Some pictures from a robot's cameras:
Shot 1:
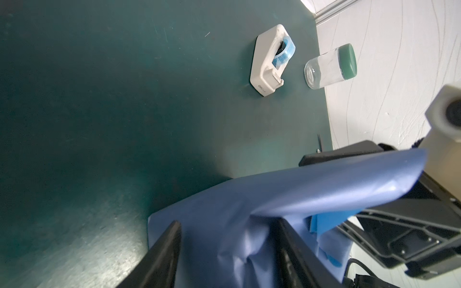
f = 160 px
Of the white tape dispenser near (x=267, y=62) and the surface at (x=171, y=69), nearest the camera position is the surface at (x=171, y=69).
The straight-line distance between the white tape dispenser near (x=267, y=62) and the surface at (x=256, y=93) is 52 mm.
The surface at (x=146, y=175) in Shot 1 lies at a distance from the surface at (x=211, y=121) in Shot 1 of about 105 mm.
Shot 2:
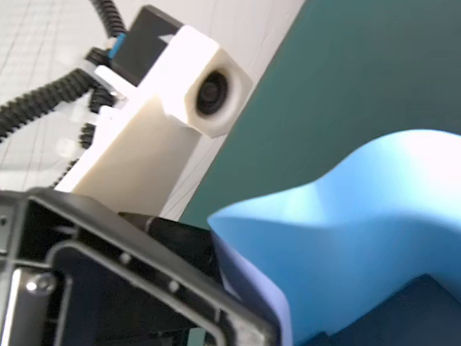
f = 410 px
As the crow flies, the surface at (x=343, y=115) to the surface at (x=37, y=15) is 404 mm.
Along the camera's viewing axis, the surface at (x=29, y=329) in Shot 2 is 128 mm out.
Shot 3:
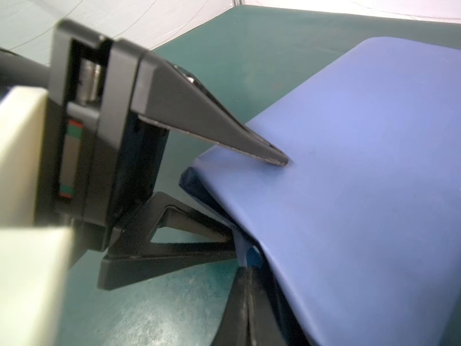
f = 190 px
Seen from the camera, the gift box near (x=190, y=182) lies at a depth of 137 mm.
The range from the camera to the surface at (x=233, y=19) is 552 mm.
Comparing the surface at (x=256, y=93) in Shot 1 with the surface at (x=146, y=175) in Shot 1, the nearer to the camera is the surface at (x=146, y=175) in Shot 1.
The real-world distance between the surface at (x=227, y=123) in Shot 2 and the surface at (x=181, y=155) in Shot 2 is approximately 26 mm.
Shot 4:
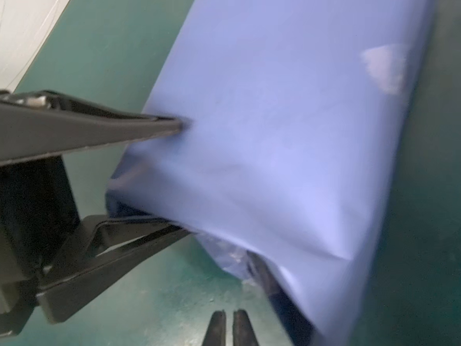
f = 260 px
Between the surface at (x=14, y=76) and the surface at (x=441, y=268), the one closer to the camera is the surface at (x=441, y=268).
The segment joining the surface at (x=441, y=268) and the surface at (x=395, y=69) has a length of 96 mm.
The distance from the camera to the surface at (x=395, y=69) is 101 mm.
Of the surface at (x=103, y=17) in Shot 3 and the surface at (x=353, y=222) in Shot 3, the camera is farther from the surface at (x=103, y=17) in Shot 3.
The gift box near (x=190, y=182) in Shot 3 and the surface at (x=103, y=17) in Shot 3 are 558 mm apart.
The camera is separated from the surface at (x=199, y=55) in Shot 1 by 227 mm.
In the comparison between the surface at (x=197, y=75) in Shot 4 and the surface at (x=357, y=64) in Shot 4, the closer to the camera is the surface at (x=357, y=64) in Shot 4.
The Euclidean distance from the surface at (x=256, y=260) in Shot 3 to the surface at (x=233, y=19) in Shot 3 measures 650 mm.
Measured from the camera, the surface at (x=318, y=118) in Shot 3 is 132 mm away.
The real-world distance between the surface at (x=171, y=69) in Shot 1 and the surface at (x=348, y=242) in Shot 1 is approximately 246 mm.
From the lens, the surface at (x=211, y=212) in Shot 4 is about 108 mm away.
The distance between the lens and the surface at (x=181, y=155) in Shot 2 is 200 mm.
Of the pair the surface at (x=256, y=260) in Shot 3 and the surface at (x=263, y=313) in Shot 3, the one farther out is the surface at (x=256, y=260) in Shot 3.
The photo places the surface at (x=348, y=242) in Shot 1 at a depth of 142 mm.
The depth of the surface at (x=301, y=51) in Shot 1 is 483 mm.
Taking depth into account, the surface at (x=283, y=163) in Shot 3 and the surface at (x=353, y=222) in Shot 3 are 44 mm apart.
